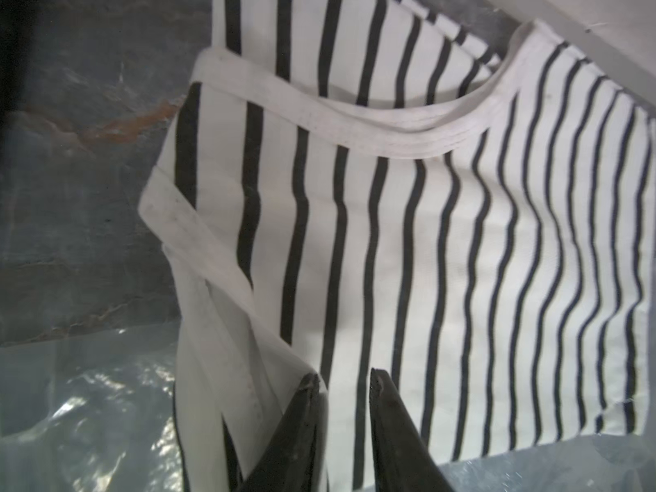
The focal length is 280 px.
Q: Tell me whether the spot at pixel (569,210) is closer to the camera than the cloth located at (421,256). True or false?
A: false
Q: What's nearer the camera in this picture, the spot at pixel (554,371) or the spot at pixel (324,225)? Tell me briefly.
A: the spot at pixel (324,225)
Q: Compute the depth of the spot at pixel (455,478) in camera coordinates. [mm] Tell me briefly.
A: Depth: 150 millimeters.
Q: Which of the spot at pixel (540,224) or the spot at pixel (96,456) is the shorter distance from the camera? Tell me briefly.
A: the spot at pixel (96,456)
